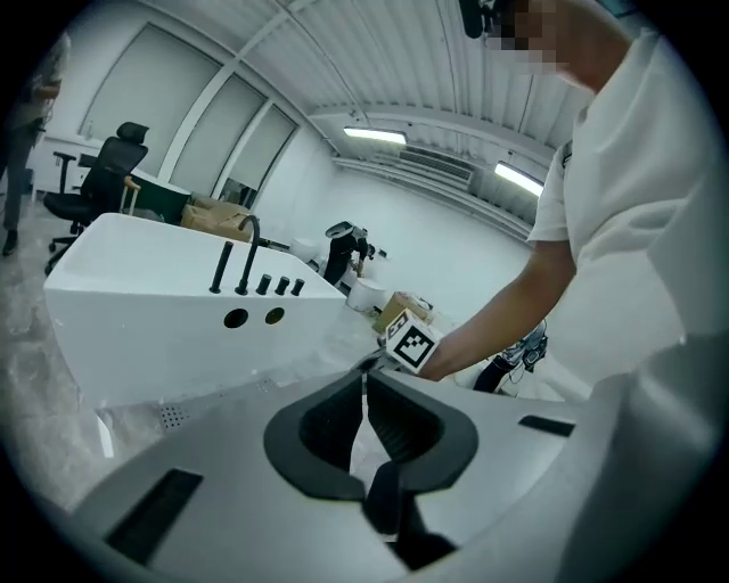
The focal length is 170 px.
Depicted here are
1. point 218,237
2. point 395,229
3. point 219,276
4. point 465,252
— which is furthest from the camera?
point 395,229

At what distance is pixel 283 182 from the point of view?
10.090ft

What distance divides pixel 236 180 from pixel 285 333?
3361 mm

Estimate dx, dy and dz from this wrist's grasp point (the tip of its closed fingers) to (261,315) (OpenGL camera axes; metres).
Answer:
(-0.476, -0.067, -0.603)

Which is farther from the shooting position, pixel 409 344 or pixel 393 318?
pixel 393 318

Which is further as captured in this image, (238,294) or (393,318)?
(393,318)

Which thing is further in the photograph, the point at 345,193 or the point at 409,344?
the point at 345,193

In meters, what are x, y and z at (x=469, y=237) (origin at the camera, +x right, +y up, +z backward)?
(1.915, 0.948, -2.738)

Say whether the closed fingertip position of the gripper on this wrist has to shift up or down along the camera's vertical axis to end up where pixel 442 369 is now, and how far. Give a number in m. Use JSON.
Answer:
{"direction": "down", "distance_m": 0.091}

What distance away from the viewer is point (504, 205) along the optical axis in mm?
2307

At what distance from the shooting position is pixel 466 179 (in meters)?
2.10

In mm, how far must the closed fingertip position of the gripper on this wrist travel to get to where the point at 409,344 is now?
160

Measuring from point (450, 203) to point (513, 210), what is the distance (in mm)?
1132

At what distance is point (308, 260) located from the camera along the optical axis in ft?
12.46

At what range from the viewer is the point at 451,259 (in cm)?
287.8

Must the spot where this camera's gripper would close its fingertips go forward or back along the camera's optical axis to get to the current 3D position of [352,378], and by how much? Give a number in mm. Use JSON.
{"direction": "back", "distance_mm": 20}

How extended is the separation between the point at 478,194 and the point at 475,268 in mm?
1348

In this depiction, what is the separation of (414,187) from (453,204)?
0.88m

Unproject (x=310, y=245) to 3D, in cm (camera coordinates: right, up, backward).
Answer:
(-119.0, 99.5, -367.1)

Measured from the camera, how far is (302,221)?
4.00m

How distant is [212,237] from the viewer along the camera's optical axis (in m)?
0.87

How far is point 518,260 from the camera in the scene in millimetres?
2381

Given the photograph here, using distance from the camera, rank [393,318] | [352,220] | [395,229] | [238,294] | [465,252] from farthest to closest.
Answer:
[352,220]
[395,229]
[465,252]
[393,318]
[238,294]

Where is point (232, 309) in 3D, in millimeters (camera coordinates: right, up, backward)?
(-511, -76, -574)

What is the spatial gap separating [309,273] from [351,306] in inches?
62.82

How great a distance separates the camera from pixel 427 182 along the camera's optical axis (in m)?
2.63

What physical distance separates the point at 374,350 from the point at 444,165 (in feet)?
9.54
